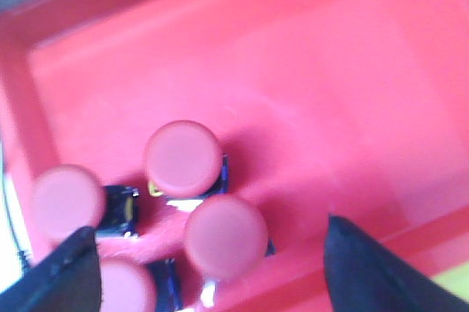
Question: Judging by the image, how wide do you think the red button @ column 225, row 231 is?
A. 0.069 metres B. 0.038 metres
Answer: B

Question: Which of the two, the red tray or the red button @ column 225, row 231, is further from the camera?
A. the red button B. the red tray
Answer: B

